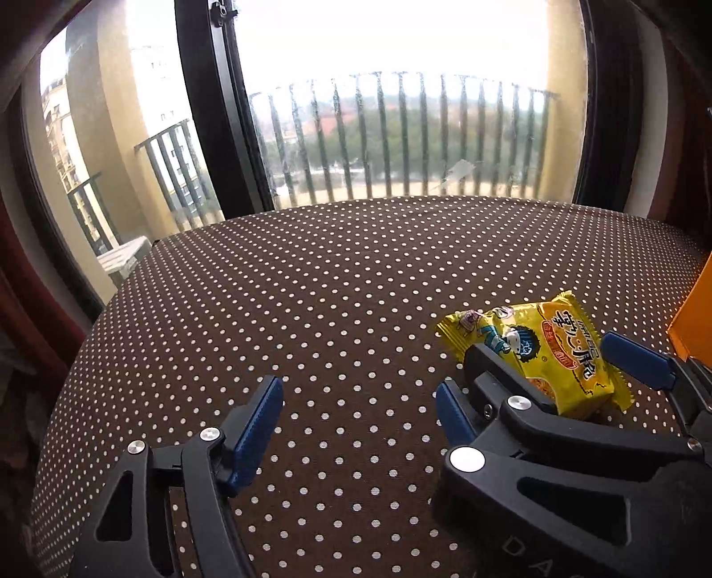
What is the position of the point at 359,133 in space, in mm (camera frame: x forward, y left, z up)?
(426, 4, 315)

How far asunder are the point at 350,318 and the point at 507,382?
0.120 metres

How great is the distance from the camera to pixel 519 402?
0.065 meters

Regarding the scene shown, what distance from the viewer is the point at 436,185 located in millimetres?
501

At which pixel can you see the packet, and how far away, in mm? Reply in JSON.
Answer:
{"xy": [539, 356], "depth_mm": 109}

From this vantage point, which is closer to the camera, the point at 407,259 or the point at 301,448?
the point at 301,448

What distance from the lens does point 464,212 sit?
10.93 inches

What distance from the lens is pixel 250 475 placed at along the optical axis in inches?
2.74

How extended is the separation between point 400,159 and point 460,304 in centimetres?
39.6

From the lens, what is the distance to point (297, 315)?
191mm

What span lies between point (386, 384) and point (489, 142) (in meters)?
0.516

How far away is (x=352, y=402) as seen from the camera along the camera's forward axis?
0.463ft

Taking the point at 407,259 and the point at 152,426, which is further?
the point at 407,259

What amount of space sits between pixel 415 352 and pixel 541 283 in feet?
0.409

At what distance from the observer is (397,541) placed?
0.288 feet

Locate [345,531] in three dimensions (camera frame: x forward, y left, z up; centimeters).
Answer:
(9.3, 0.7, -10.0)

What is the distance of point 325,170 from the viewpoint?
475mm

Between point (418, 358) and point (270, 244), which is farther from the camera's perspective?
point (270, 244)
